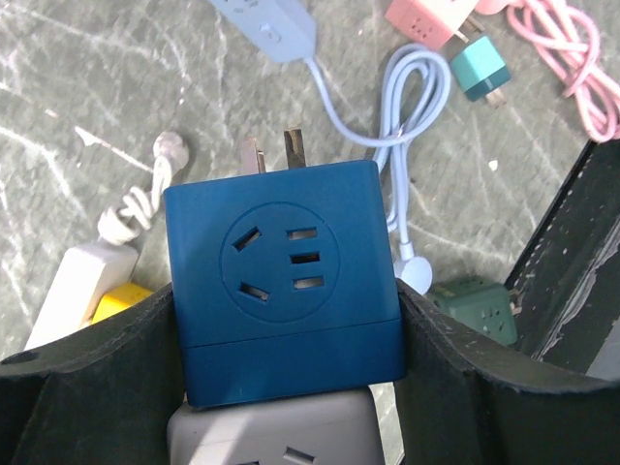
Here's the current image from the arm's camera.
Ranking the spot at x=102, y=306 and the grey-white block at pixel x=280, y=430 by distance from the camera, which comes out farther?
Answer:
It would be the spot at x=102, y=306.
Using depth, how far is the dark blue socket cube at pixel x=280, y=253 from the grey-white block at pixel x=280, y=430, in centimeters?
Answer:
Around 4.4 centimeters, point to point.
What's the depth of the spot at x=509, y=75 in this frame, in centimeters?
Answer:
Its depth is about 36.5 centimeters.
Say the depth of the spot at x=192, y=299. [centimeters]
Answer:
Maybe 10.7 centimeters.
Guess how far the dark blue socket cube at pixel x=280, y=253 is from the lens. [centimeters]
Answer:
About 10.8 centimeters from the camera.
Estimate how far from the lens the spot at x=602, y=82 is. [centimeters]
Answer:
That's 36.4 centimeters.
